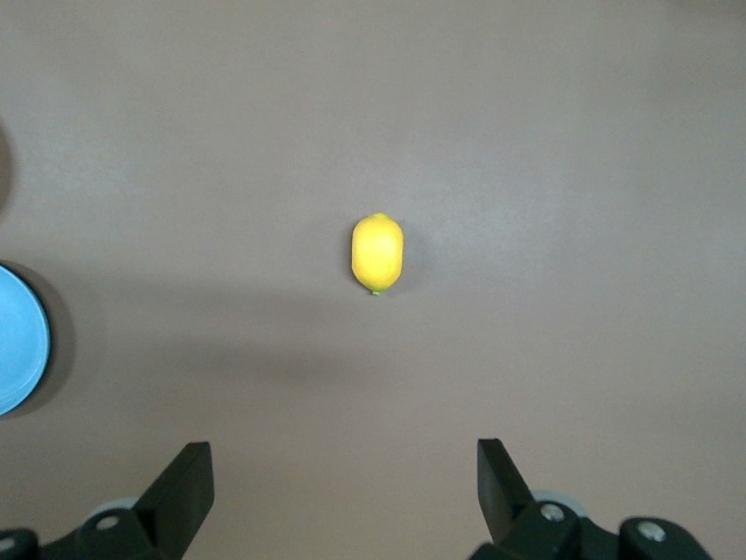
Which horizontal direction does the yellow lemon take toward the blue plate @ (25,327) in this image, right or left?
Left.
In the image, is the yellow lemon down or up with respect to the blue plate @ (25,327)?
Up.
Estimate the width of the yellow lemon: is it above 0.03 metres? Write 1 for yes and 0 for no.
1
